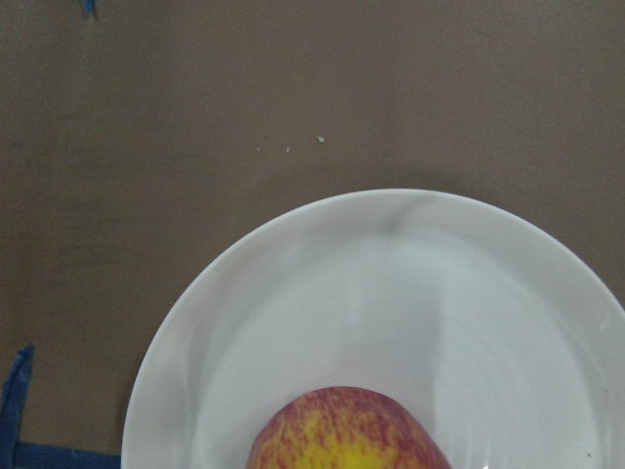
What's the depth to the point at (55, 218)? Give it in cm.
The depth is 17.2 cm.
Between the point at (194, 115) and the plate at (391, 283), how far is it? Give it in cm.
Roughly 9.8 cm.
What distance separates the plate at (391, 283) from the camera? Give it in cm.
Close to 16.5 cm.
Guess how far the point at (336, 417) is from the lens. Give it in cm.
Depth: 12.7 cm.
What distance is the point at (30, 93) from the camera at? Give it in cm.
17.4 cm from the camera.
what is distance of the point at (235, 415) to the camera
Give it in cm.
Depth: 16.5 cm.
